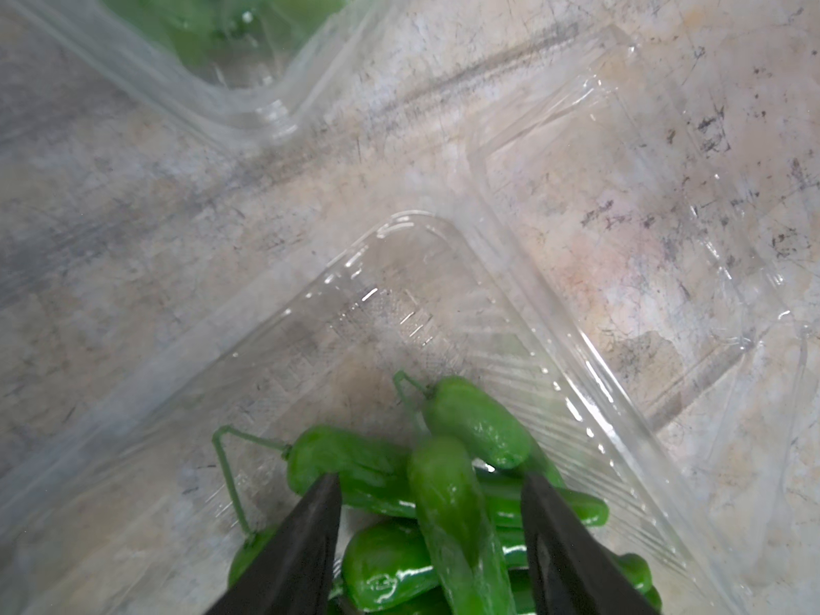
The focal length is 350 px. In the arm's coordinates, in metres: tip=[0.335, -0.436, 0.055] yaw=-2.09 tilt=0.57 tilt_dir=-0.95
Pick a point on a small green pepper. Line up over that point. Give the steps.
Small green pepper: pixel (453, 519)
Going straight down, the gripper lands at: (433, 495)
Offset right in the image ≈ 0.005 m
Offset up in the image ≈ -0.006 m
Image right, in the arm's axes = (cos(yaw), sin(yaw)) = (cos(-2.09), sin(-2.09)) = (-0.496, -0.868)
Image up, in the arm's axes = (-sin(yaw), cos(yaw)) = (0.868, -0.496)
Move = offset right * image right + offset up * image up = 0.005 * (-0.496, -0.868) + (-0.006) * (0.868, -0.496) = (-0.008, -0.001) m
Target = tip + move = (0.335, -0.436) + (-0.008, -0.001) = (0.327, -0.437) m
Distance to move = sqrt((-0.008)^2 + (-0.001)^2) = 0.008 m
Already lined up (within 0.02 m)? 0.008 < 0.02, so yes
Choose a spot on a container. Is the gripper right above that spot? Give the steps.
Container: pixel (105, 530)
Going straight down, the gripper lands at: (433, 495)
Offset right in the image ≈ -0.098 m
Offset up in the image ≈ -0.017 m
Image right, in the arm's axes = (cos(yaw), sin(yaw)) = (cos(-2.09), sin(-2.09)) = (-0.496, -0.868)
Image up, in the arm's axes = (-sin(yaw), cos(yaw)) = (0.868, -0.496)
Move = offset right * image right + offset up * image up = -0.098 * (-0.496, -0.868) + (-0.017) * (0.868, -0.496) = (0.034, 0.093) m
Target = tip + move = (0.335, -0.436) + (0.034, 0.093) = (0.369, -0.343) m
Distance to move = sqrt(0.034^2 + 0.093^2) = 0.099 m
Lined up (within 0.02 m)? 0.099 >= 0.02, so no
